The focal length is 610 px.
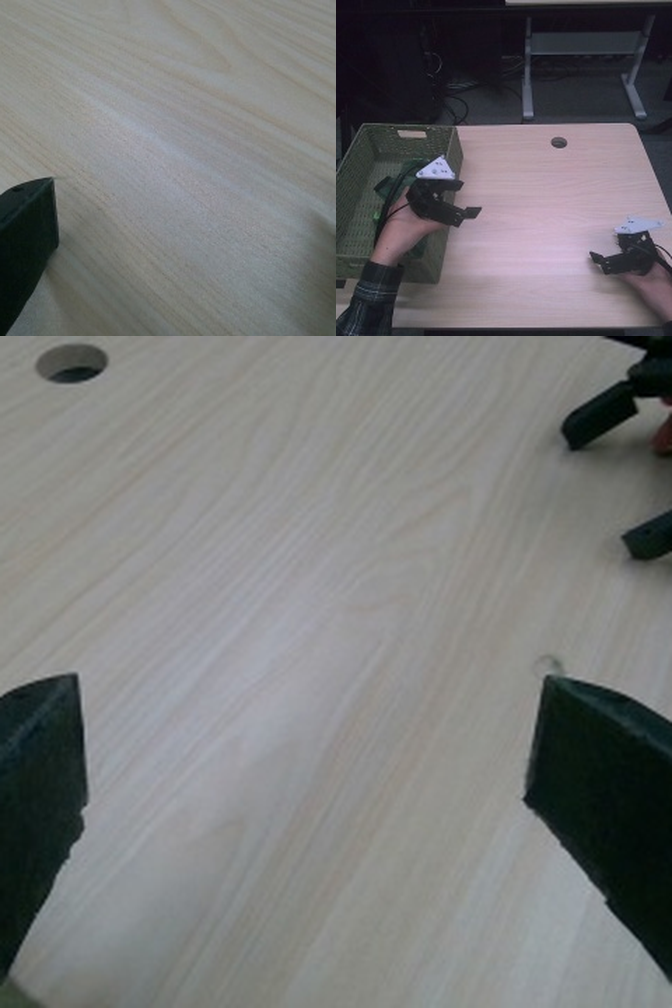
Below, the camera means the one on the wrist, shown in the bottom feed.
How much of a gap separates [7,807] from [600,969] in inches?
9.27

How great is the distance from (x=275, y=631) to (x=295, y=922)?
13.5 centimetres

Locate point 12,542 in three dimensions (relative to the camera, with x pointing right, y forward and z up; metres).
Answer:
(-0.174, 0.307, 0.070)

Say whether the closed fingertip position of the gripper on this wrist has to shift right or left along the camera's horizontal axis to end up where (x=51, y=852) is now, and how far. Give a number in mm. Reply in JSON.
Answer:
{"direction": "left", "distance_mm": 34}

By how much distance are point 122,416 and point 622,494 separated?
1.022 feet

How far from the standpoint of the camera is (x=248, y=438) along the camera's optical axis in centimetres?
37.5

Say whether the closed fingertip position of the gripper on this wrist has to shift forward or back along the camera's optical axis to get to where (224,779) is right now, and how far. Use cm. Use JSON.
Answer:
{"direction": "forward", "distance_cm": 14.0}

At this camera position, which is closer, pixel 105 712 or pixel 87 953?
pixel 87 953

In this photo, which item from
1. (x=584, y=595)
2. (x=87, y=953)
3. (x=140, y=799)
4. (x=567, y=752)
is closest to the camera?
(x=567, y=752)

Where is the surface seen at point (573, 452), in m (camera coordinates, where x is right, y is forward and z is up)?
(0.146, 0.402, 0.138)

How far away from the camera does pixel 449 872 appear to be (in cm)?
24.8

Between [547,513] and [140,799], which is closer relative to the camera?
[140,799]

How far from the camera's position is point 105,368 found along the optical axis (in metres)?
0.40

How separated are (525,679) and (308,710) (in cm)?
10.5

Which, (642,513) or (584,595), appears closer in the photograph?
(584,595)

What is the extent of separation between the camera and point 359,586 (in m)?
0.32

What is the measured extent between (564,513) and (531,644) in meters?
0.10

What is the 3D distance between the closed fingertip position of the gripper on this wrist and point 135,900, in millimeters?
153

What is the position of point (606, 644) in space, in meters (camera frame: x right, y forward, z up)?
(0.132, 0.320, 0.013)

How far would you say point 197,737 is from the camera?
0.860 ft

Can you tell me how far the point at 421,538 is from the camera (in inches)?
13.55

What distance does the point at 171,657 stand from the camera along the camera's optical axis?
282 millimetres

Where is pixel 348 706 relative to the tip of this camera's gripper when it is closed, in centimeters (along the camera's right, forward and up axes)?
(1.1, 16.7, -0.8)

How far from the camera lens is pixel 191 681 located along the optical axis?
0.28 metres

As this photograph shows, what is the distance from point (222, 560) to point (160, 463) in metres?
0.09

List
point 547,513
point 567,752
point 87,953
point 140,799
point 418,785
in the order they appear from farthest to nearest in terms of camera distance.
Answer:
1. point 547,513
2. point 418,785
3. point 140,799
4. point 87,953
5. point 567,752

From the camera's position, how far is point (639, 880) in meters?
0.08
